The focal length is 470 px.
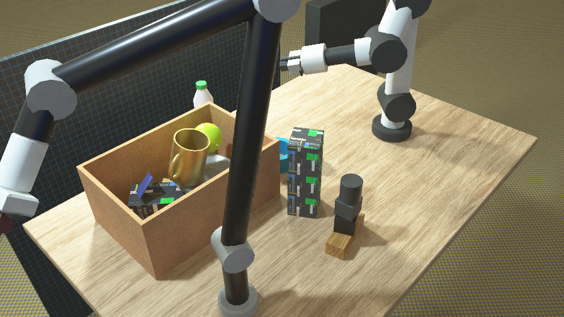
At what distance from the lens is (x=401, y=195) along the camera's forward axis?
3.970 feet

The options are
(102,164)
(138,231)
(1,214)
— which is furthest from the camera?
(102,164)

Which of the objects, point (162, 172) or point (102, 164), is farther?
point (162, 172)

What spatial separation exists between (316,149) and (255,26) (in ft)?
1.481

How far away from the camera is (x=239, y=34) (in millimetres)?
1810

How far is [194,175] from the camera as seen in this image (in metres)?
1.088

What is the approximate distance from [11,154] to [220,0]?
33.6 centimetres

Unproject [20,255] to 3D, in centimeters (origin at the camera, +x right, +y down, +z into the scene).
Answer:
(-84.0, 31.0, 151.0)

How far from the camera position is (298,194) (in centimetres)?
110.8

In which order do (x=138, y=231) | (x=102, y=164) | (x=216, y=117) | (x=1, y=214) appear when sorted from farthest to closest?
(x=216, y=117) > (x=102, y=164) > (x=138, y=231) > (x=1, y=214)

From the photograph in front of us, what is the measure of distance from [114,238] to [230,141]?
0.379 meters

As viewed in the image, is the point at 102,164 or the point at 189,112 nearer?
the point at 102,164

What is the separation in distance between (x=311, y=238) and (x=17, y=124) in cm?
67.5

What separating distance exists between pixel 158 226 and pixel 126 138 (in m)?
0.774

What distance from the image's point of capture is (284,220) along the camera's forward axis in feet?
3.750

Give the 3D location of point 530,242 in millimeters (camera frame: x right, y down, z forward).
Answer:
(1125, 381, 2131)

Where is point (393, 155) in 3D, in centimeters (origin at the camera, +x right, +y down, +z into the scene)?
(31.7, -0.8, 134.0)

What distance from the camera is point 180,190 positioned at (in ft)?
3.573

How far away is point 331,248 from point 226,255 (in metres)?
0.312

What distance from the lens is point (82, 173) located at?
1.035 metres

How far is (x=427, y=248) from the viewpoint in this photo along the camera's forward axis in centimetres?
107.1

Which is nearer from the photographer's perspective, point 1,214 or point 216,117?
point 1,214

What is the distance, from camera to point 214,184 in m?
1.010
